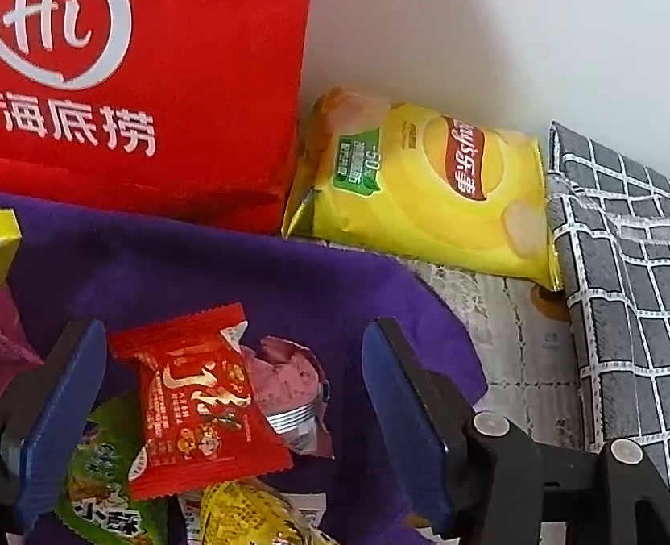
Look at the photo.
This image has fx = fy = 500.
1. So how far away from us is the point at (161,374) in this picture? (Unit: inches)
About 6.5 in.
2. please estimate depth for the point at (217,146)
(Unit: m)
About 0.218 m.
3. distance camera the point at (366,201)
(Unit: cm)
About 27.8 cm.
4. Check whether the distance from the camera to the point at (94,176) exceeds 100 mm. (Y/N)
Y.
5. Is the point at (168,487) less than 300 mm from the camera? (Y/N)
Y.
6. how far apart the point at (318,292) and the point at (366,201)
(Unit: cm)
About 5.8 cm.
